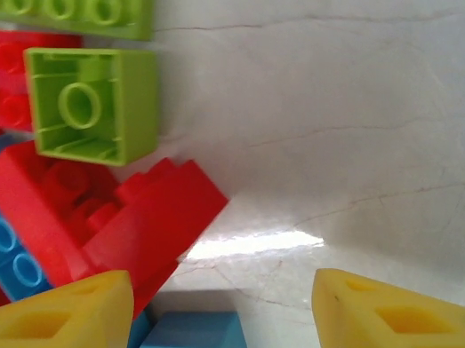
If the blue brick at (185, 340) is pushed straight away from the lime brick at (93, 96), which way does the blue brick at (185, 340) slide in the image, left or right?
Right.
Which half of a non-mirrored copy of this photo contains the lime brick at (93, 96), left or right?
Left.
